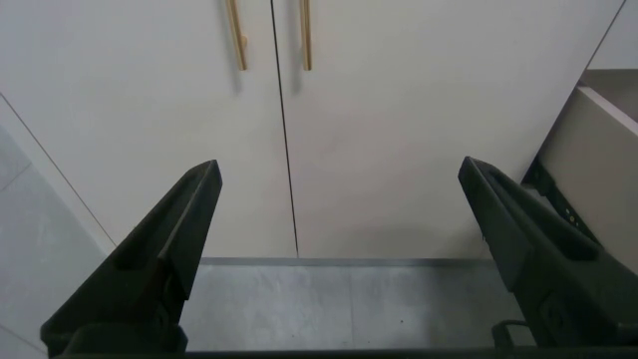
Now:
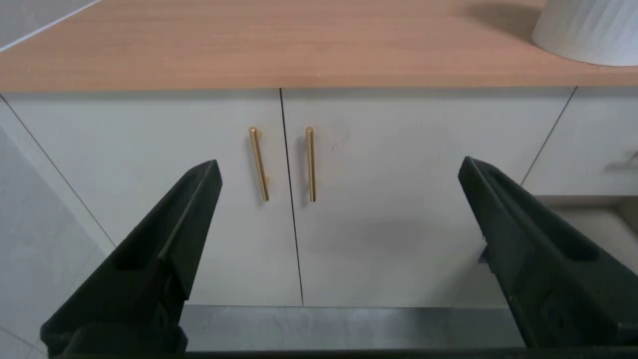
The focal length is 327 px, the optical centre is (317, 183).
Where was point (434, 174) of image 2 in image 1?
[473, 24]
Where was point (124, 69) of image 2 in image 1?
out of view
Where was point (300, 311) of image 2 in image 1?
[295, 269]
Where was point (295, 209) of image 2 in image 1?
[283, 93]
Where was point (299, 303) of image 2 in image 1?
[293, 252]
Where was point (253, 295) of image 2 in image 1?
[236, 240]
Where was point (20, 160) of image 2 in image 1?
out of view
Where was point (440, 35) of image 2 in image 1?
out of view
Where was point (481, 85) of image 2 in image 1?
out of view
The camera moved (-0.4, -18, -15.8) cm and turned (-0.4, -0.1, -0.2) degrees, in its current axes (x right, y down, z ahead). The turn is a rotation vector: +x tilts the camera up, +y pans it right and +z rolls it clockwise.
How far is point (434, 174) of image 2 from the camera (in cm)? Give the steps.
Match in image 1: (473, 24)
Lens distortion: small
With the camera's turn undone = (473, 24) rotated by (0.4, 0.1, 0.2) degrees = (475, 22)
Shift in y = 22 - 174 = -152 px
Pixels from centre = 22 - 183 = -161 px
Depth = (focal length × move down - pixels from centre × move ahead) / shift = (327 × (-18) - (-161) × (-15.8)) / (-152) = (-5886 - 2543.8) / (-152) = -8429.8 / (-152) = 55.5 cm
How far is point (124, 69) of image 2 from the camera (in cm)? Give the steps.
Match in image 1: out of view, so can't triangulate
Depth ≈ 43.3 cm
